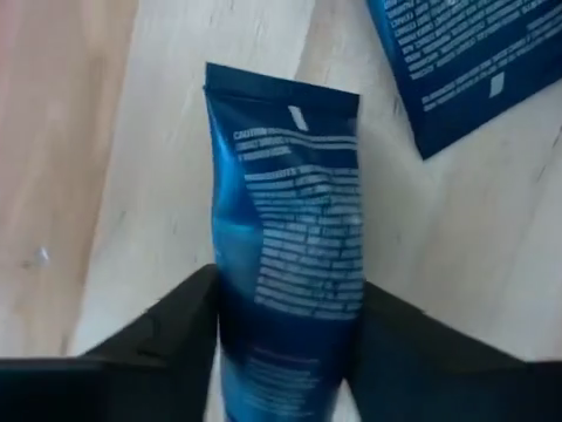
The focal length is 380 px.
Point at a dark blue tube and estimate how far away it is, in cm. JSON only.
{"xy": [288, 235], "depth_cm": 7.6}
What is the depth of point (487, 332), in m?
0.102
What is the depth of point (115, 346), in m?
0.062
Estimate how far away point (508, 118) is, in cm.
8.9
